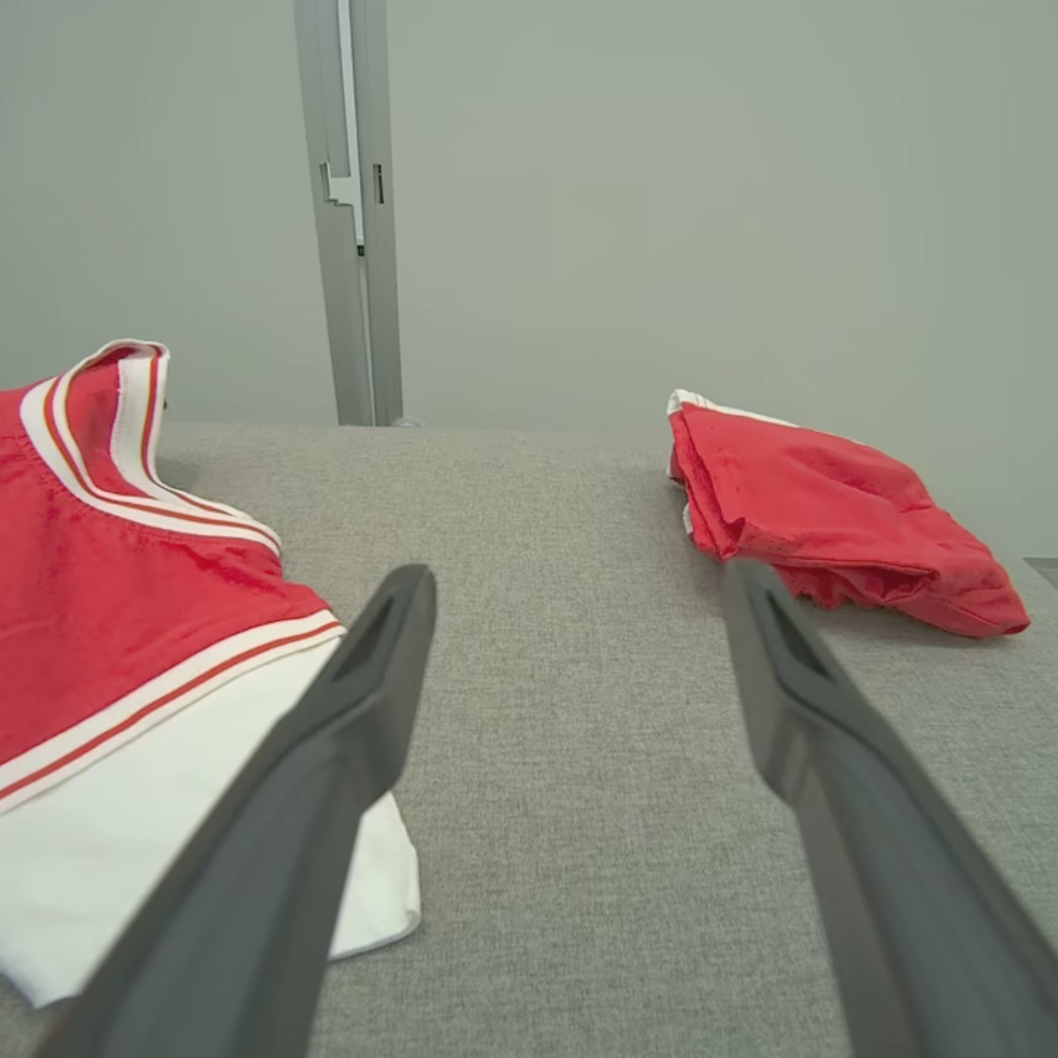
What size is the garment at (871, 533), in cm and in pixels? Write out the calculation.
True size ≈ 15.2 cm
Endpoints: (672, 474), (1006, 574)
Size in the image = √((1006 - 672)² + (574 - 474)²) = 349 px
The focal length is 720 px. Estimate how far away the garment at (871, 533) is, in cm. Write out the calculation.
Distance = focal length · true size / size in the image = 720 · 15.2 / 349 = 31.4 cm
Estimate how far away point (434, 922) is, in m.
0.203
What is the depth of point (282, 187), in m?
0.681
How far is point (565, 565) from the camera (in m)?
0.345
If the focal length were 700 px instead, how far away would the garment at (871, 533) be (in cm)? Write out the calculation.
Distance = focal length · true size / size in the image = 700 · 15.2 / 349 = 30.5 cm
